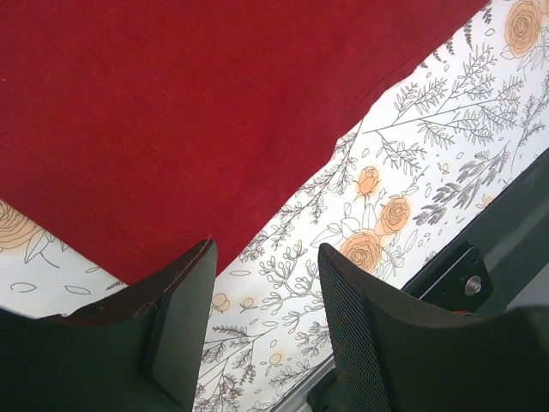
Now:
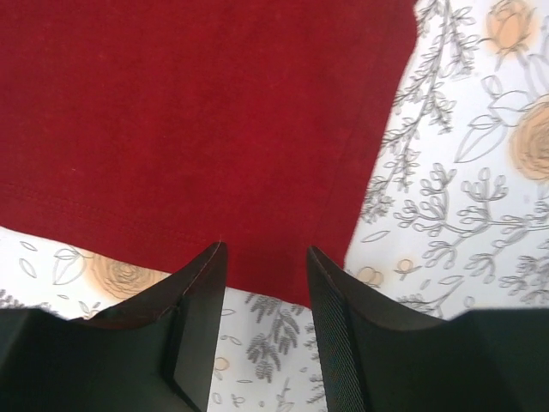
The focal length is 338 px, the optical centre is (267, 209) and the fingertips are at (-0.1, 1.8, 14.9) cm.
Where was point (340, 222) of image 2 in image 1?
[225, 252]
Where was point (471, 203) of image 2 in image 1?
[305, 275]
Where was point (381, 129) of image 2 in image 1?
[283, 201]
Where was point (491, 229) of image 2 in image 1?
[307, 297]
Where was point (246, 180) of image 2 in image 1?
[173, 186]
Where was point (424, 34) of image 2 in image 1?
[331, 159]
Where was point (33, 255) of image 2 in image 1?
out of view
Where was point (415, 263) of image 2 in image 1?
[255, 303]
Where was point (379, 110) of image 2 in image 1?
[289, 189]
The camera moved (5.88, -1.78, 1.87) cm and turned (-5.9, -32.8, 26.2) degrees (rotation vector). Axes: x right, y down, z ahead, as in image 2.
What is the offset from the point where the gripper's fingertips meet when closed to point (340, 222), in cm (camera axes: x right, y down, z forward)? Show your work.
In image 1: (225, 252)
Lens distortion: small
Without the rotation = (225, 252) rotated by (5.9, 32.8, -26.2) degrees = (441, 188)
Disparity in x = 441 - 340 = 101 px
Pixels from centre = 441 - 267 = 174 px
Depth = (focal length × move right - pixels from centre × move ahead) / disparity = (338 × 5.88 - 174 × 1.87) / 101 = (1987.44 - 325.38) / 101 = 1662.06 / 101 = 16.5 cm
Right of the camera = (x - centre x) × depth / focal length = (340 - 267) × 16.5 / 338 = 3.6 cm
Down from the camera = (y - centre y) × depth / focal length = (222 - 209) × 16.5 / 338 = 0.6 cm
Offset = (right, down, depth) - fingertips = (3.6, 0.6, 16.5) - (-0.1, 1.8, 14.9) = (3.7, -1.2, 1.6) cm
Between the fingers? no
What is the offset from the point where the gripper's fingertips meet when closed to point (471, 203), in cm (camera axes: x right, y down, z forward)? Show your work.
In image 1: (305, 275)
Lens distortion: small
Without the rotation = (305, 275) rotated by (5.9, 32.8, -26.2) degrees = (560, 171)
Disparity in x = 560 - 471 = 89 px
Pixels from centre = 560 - 267 = 293 px
Depth = (focal length × move right - pixels from centre × move ahead) / disparity = (338 × 5.88 - 293 × 1.87) / 89 = (1987.44 - 547.91) / 89 = 1439.53 / 89 = 16.2 cm
Right of the camera = (x - centre x) × depth / focal length = (471 - 267) × 16.2 / 338 = 9.8 cm
Down from the camera = (y - centre y) × depth / focal length = (203 - 209) × 16.2 / 338 = -0.3 cm
Offset = (right, down, depth) - fingertips = (9.8, -0.3, 16.2) - (-0.1, 1.8, 14.9) = (9.9, -2.1, 1.3) cm
Between the fingers? no
